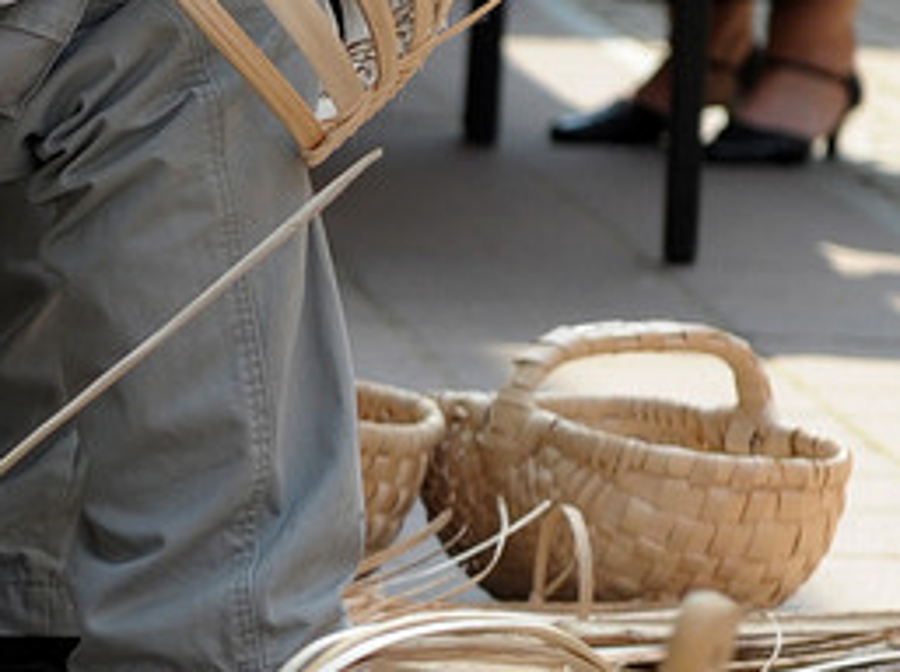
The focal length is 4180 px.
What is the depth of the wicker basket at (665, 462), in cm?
379.7
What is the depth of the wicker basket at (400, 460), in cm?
378.7
